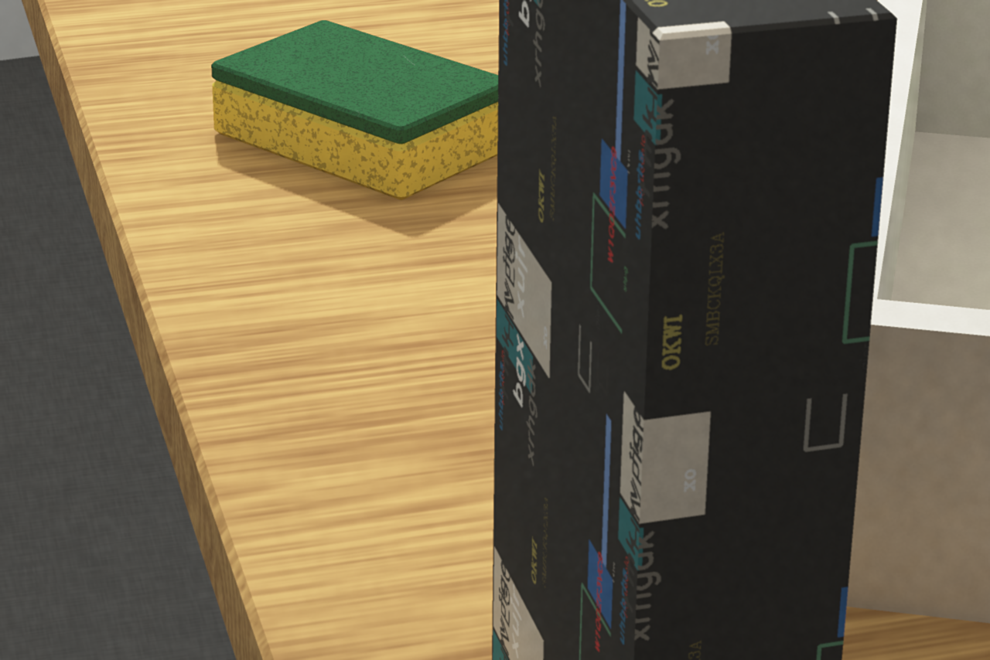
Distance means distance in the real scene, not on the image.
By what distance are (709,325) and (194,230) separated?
0.377m

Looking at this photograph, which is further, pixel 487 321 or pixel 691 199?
pixel 487 321

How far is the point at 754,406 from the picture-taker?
445 mm

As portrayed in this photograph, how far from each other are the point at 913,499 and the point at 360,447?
0.155m

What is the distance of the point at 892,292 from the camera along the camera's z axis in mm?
748

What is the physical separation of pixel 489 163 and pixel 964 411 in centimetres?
28.9

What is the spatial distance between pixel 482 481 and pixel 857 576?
105mm

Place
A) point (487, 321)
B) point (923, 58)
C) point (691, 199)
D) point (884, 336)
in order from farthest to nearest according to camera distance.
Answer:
point (923, 58)
point (487, 321)
point (884, 336)
point (691, 199)

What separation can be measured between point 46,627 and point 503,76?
166.7cm

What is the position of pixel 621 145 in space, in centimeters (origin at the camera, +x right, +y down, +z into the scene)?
(2.1, -3.1, 43.4)

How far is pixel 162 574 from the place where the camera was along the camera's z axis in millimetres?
2174

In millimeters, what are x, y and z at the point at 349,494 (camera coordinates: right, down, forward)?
(-37, 42, 650)

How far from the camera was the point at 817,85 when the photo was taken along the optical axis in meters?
0.420

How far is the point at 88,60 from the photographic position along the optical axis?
913 mm

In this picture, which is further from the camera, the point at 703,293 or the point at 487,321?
the point at 487,321

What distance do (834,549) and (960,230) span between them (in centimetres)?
34.0

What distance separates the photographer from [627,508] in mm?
456

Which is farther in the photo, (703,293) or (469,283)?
(469,283)

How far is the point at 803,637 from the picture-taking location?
0.471 metres

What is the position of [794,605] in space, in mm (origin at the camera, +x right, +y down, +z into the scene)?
(55, 50, 467)

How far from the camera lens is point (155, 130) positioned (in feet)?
2.812

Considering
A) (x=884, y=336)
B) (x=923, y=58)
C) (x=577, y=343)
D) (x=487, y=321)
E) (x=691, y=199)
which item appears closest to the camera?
(x=691, y=199)

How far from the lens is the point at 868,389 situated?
0.579m
